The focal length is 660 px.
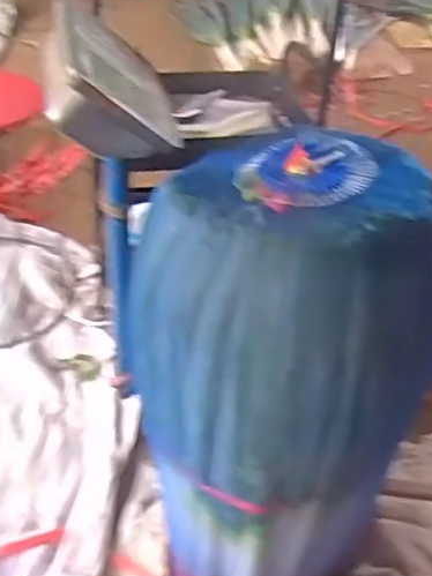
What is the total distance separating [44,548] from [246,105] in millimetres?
821

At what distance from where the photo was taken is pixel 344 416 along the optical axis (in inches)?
23.02

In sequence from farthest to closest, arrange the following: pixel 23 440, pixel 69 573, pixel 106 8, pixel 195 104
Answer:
pixel 106 8
pixel 195 104
pixel 23 440
pixel 69 573

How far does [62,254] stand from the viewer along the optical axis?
1432mm

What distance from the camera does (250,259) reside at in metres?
0.531

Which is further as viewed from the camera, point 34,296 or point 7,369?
point 34,296

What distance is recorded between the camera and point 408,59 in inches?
97.41

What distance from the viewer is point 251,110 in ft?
4.048

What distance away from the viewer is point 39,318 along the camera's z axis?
1.290 m

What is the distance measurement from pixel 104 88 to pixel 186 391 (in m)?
0.310

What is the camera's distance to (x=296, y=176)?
1.900ft

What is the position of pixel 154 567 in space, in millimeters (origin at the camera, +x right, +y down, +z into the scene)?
(-84, 373, 920)

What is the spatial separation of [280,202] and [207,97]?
709 millimetres

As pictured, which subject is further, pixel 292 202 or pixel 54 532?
pixel 54 532

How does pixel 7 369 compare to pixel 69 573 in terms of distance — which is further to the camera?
pixel 7 369

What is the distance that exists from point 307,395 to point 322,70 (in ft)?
6.298

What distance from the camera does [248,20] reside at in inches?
106.61

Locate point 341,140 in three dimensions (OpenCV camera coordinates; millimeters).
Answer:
(121, -144, 635)

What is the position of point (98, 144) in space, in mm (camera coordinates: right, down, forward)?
(-126, -154, 692)

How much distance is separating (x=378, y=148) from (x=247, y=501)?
0.352 m

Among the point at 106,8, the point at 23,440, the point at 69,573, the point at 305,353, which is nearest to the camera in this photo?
the point at 305,353

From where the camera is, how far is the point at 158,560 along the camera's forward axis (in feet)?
3.006

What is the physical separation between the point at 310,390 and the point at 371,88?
6.297 feet
